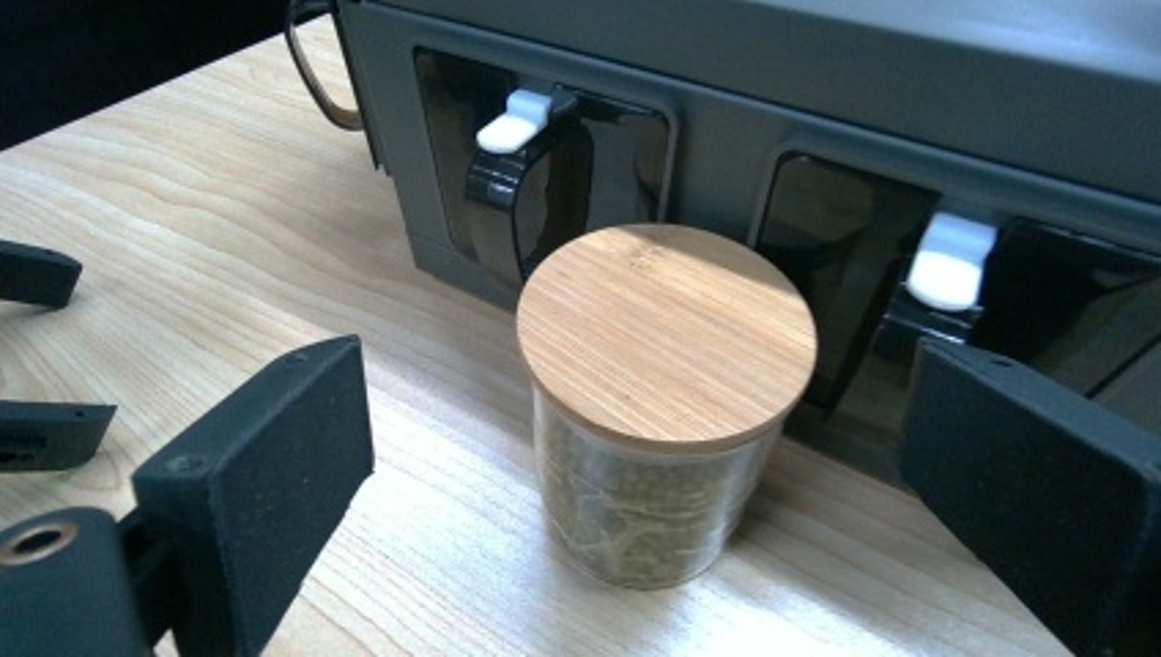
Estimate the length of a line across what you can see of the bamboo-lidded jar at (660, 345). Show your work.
Real size ≈ 9.3 cm
Edge pixels: (564, 541), (714, 236)
Size in pixels = sqrt((714 - 564)^2 + (541 - 236)^2) = 340 px
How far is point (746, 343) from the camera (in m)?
0.129
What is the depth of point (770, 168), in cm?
13.4
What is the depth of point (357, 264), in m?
0.269
